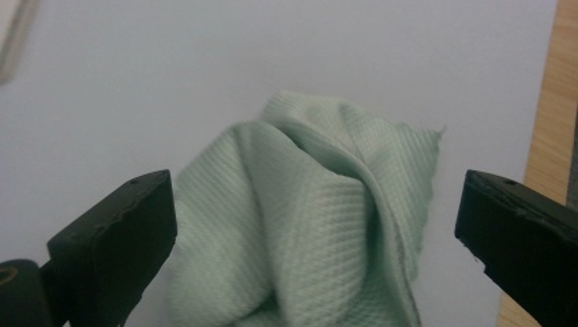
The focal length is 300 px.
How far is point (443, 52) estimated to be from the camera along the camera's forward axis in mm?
209

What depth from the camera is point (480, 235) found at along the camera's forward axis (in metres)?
0.08

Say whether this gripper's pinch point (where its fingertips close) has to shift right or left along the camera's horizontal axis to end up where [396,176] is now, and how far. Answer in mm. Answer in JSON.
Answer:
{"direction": "right", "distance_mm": 52}

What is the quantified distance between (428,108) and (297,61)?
90 mm

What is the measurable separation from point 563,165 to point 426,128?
8.5 cm

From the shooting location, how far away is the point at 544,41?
22.0 cm

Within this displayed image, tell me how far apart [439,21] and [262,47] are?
137 mm

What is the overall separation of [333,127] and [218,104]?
70 millimetres

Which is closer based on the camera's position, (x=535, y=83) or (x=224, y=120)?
(x=224, y=120)

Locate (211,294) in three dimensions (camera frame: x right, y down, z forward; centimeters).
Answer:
(-3.4, 5.9, 13.1)

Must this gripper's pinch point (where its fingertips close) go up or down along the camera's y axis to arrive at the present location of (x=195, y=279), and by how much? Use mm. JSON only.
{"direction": "down", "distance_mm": 47}

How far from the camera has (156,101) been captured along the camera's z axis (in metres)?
0.18

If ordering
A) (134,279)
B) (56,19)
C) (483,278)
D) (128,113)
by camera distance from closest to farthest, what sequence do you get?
(134,279) → (483,278) → (128,113) → (56,19)

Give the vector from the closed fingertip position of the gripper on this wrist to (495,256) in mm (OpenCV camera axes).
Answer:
(43, 17, -39)

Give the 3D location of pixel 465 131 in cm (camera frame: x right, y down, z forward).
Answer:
(11.0, -2.0, 18.3)

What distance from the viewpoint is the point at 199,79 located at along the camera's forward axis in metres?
0.19

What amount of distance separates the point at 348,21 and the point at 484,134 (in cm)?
12.1

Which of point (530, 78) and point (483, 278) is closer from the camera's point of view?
point (483, 278)

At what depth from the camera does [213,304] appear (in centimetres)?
12.9

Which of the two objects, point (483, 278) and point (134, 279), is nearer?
point (134, 279)

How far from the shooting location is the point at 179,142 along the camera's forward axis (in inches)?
6.60

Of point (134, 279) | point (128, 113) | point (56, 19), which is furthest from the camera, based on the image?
point (56, 19)

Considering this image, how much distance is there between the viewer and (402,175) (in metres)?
0.17

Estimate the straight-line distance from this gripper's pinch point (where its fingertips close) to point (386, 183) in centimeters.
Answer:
6.9

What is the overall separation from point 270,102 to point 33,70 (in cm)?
14.7

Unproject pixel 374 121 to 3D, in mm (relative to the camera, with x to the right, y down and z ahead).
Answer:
(52, -25, 181)

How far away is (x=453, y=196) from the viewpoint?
0.17 metres
